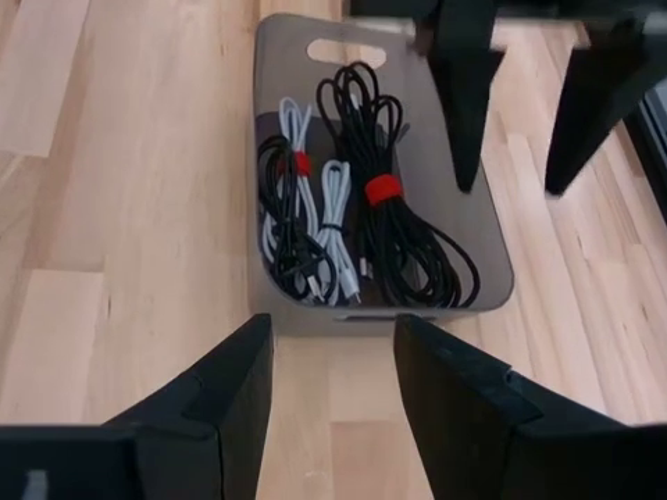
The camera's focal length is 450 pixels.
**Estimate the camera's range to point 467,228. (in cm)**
Point 467,228 sits about 28.6 cm away.

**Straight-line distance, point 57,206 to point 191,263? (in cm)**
Close to 8.9 cm.

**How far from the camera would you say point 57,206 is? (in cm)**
Roughly 26.7 cm.

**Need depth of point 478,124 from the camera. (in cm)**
The depth is 21.5 cm.

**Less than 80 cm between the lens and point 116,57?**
yes

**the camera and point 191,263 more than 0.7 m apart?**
no

